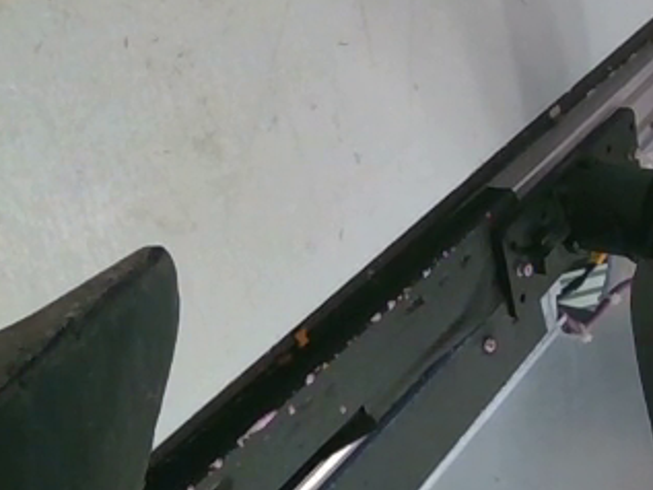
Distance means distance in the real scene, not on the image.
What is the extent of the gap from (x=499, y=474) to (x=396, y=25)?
31.9 centimetres

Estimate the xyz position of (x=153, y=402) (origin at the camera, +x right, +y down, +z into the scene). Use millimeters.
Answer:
(-26, 24, 143)

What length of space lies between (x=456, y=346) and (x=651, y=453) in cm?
38.0

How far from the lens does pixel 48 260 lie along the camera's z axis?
33.4 cm

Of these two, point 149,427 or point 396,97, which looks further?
point 396,97

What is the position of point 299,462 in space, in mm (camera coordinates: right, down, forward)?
(-12, 107, 451)

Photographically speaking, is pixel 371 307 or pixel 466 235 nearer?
pixel 371 307

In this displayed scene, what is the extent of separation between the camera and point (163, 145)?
1.187 ft

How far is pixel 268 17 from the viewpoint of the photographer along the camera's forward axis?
391 mm

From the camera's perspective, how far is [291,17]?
40.1 cm

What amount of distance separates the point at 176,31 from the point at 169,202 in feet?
0.227

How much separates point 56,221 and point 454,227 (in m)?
0.260

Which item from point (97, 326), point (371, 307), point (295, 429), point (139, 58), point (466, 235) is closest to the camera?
point (97, 326)

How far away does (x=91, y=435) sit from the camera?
0.115 m

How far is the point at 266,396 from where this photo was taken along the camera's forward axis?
0.433 m

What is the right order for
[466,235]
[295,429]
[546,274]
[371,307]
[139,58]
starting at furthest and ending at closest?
[546,274], [466,235], [371,307], [295,429], [139,58]

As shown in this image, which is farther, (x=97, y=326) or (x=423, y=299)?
(x=423, y=299)

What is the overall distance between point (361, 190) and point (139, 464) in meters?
0.330

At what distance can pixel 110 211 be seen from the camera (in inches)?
13.75

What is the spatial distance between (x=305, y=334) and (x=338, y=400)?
4.3cm

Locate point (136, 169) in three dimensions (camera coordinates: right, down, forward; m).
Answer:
(-0.074, -0.030, 0.355)

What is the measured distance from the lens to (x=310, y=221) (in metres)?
0.433

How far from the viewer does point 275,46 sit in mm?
397
